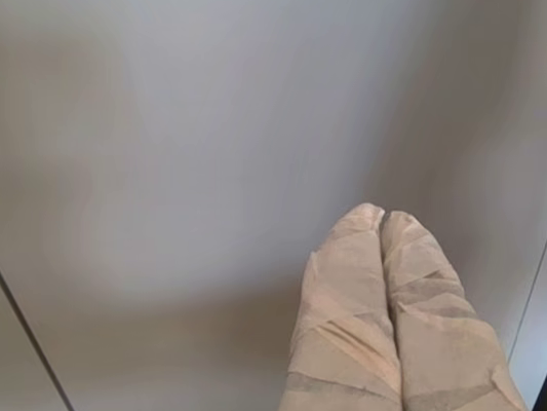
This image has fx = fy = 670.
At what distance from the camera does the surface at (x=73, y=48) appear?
About 38.0 cm from the camera.
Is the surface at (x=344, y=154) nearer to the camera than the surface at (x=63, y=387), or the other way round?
The surface at (x=344, y=154), by the look of it.
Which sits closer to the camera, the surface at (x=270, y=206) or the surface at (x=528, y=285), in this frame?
The surface at (x=270, y=206) is closest.
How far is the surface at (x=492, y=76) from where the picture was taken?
Looks like 46.7 cm.
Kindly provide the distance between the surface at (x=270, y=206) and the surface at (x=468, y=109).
Approximately 15.7 cm.
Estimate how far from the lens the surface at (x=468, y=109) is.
I'd say 48.0 cm.
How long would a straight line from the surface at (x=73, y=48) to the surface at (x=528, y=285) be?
~47.6 cm
